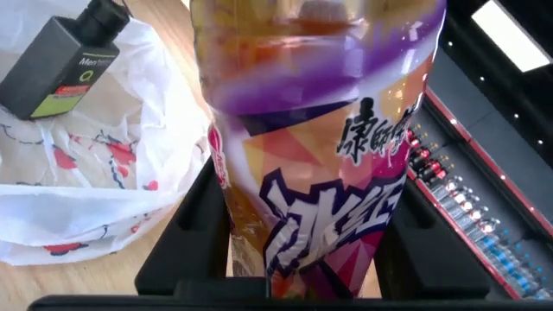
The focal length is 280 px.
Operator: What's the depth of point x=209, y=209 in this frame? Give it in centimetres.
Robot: 8.7 cm
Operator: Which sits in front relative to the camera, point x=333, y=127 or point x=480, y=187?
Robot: point x=333, y=127
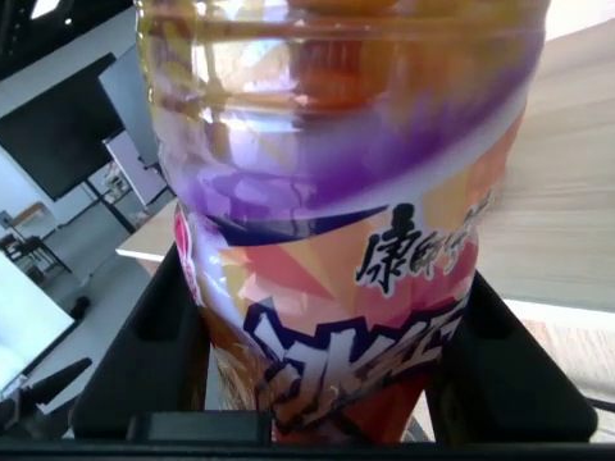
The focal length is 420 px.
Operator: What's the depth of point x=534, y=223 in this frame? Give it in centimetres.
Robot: 35.2 cm
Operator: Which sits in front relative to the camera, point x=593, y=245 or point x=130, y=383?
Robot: point x=130, y=383
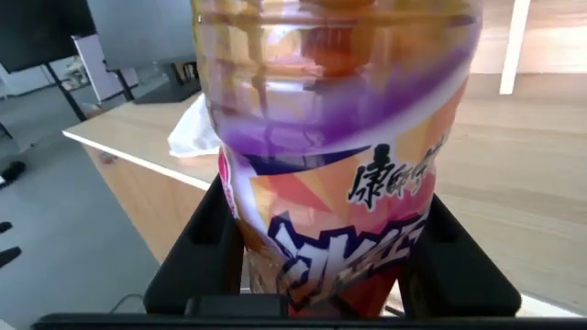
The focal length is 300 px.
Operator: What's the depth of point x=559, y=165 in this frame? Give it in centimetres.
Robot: 32.7 cm
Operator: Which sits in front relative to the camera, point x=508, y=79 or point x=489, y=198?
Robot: point x=489, y=198
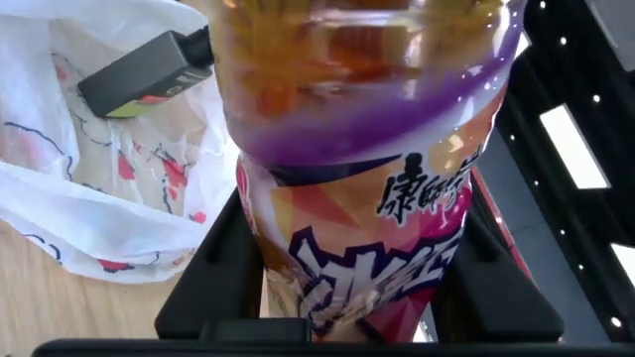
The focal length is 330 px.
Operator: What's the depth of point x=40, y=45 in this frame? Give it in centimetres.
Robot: 24.3 cm
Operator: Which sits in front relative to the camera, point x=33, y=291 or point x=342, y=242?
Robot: point x=342, y=242
